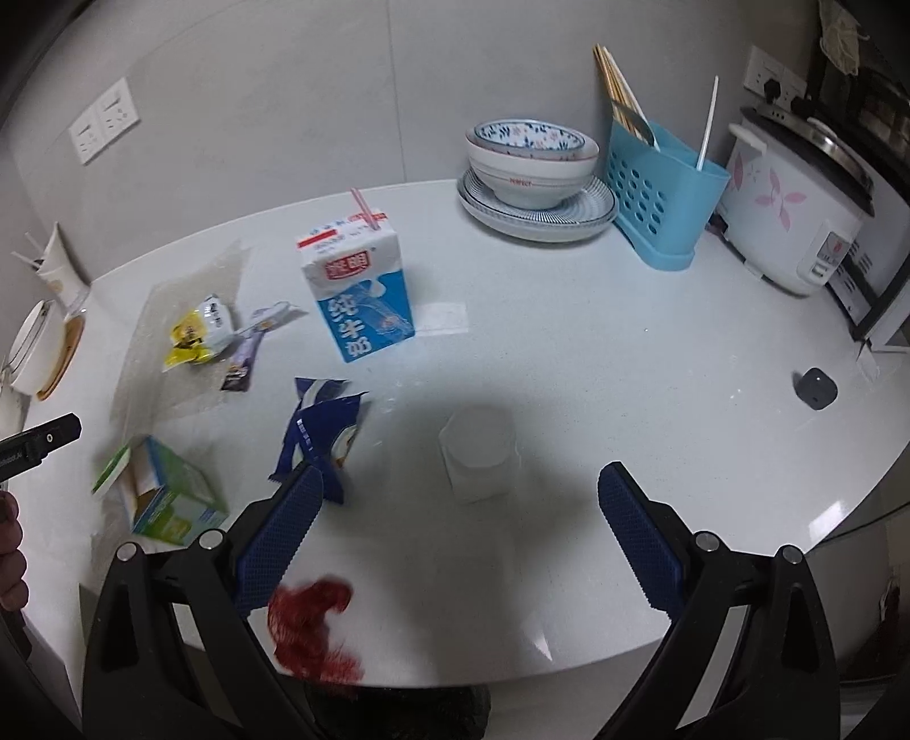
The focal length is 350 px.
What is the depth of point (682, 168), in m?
0.24
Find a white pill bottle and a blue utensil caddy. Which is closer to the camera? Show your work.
White pill bottle: pixel (478, 450), depth ≈ 17.0 cm
Blue utensil caddy: pixel (654, 188), depth ≈ 29.1 cm
Compare the depths: 17.0 < 29.1
Closer to the camera: white pill bottle
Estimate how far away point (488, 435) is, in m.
0.17
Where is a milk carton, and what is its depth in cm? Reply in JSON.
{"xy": [362, 291], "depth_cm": 22.8}
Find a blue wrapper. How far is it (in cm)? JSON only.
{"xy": [325, 433], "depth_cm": 21.5}
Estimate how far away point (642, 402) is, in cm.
25.5
